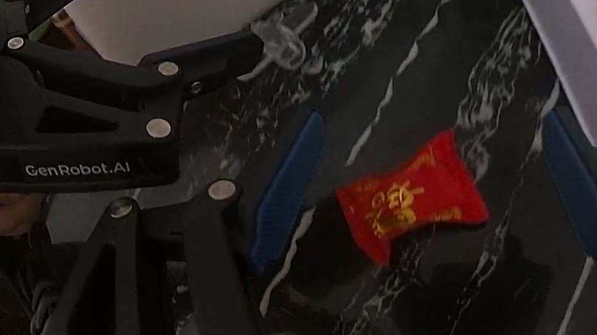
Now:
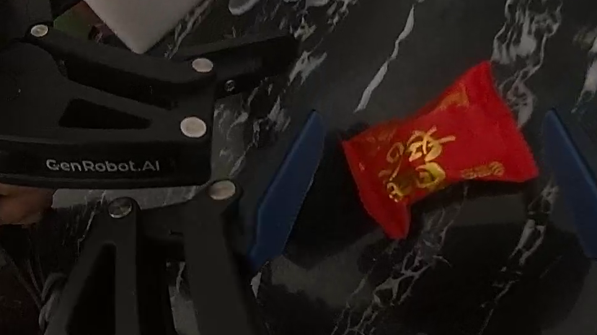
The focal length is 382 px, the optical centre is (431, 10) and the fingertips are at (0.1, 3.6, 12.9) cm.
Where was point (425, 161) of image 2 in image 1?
[401, 207]
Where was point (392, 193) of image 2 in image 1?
[376, 230]
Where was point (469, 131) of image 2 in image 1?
[435, 184]
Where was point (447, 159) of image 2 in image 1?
[418, 205]
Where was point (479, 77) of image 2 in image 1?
[444, 142]
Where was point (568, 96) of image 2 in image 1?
[519, 154]
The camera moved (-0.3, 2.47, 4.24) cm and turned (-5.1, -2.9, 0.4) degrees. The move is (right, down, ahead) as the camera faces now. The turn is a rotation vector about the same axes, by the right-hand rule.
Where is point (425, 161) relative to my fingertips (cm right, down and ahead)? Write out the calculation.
Same point in image 1: (401, 207)
Lens distortion: too large to triangulate
Depth by eye ≈ 13.3 cm
Right of the camera ≈ -0.2 cm
Down from the camera ≈ 5.6 cm
From the fingertips = (right, down, depth) - fingertips = (-0.2, 5.6, 13.3) - (0.1, 3.6, 12.9) = (-0.3, 2.0, 0.4) cm
Would the fingertips close on that exact spot? no
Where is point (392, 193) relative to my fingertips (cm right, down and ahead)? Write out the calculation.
Same point in image 1: (376, 230)
Lens distortion: too large to triangulate
Depth by eye ≈ 13.3 cm
Right of the camera ≈ -1.5 cm
Down from the camera ≈ 7.0 cm
From the fingertips = (right, down, depth) - fingertips = (-1.5, 7.0, 13.3) - (0.1, 3.6, 12.9) = (-1.6, 3.4, 0.4) cm
Would the fingertips close on that exact spot? no
